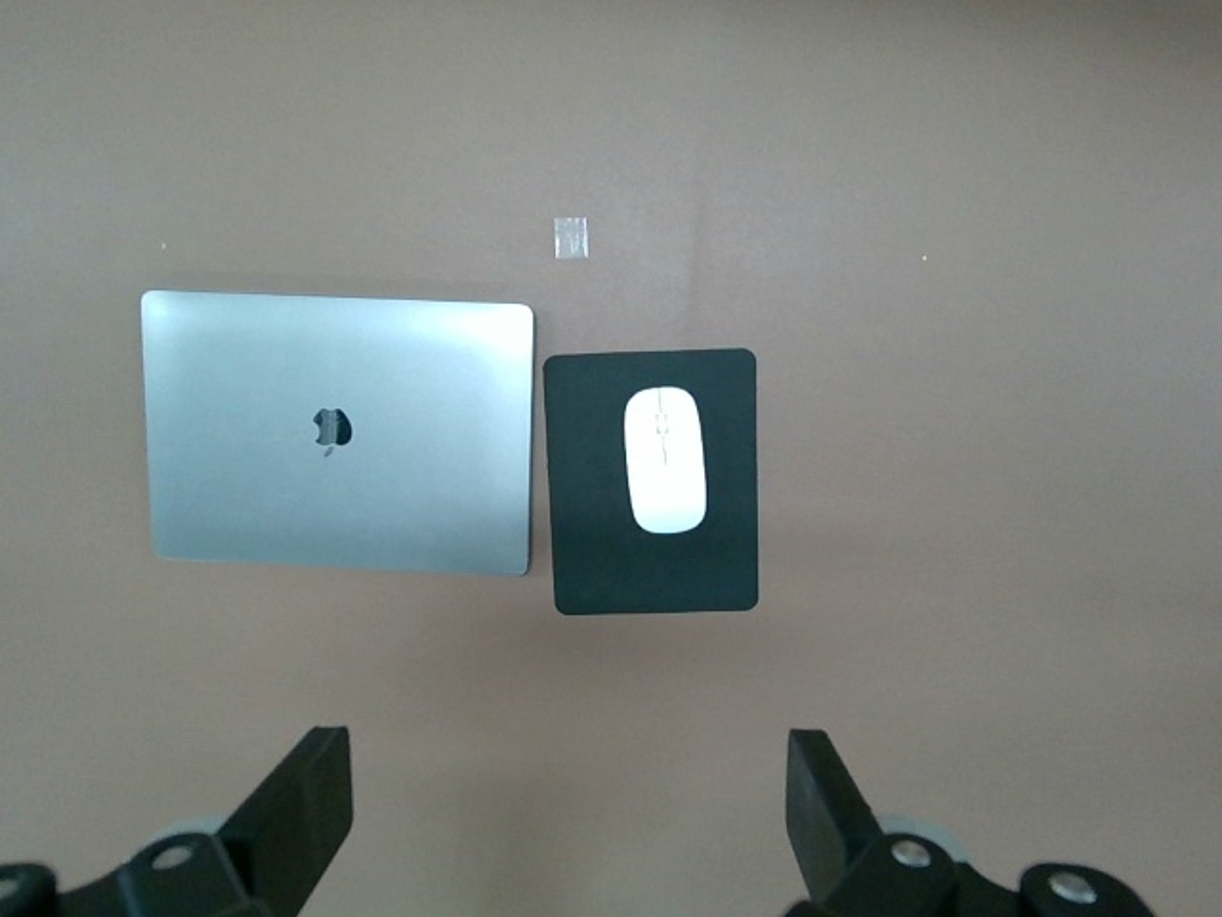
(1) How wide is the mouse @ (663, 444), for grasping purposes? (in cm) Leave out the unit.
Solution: 5.9
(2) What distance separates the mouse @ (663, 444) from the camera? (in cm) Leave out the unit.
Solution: 57.4
